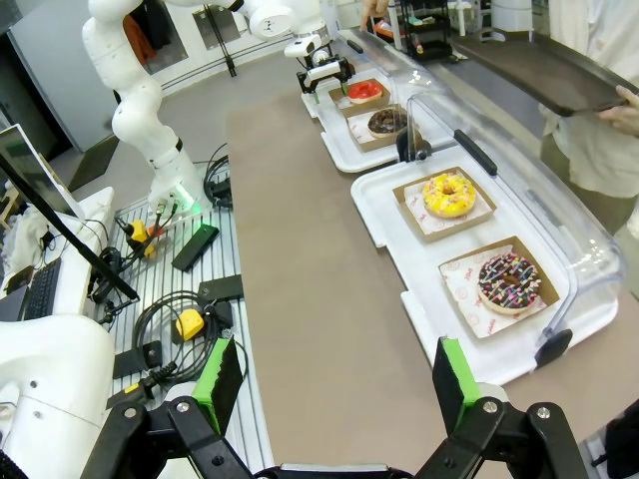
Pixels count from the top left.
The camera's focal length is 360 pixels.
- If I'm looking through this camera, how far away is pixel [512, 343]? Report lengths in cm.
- approximately 43.5 cm
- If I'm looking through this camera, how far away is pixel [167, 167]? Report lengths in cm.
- approximately 96.1 cm
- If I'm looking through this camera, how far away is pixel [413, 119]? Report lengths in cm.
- approximately 63.5 cm
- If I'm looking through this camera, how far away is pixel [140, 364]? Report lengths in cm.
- approximately 71.9 cm
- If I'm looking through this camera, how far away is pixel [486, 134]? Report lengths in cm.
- approximately 43.6 cm
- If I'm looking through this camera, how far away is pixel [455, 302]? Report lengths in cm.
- approximately 49.8 cm
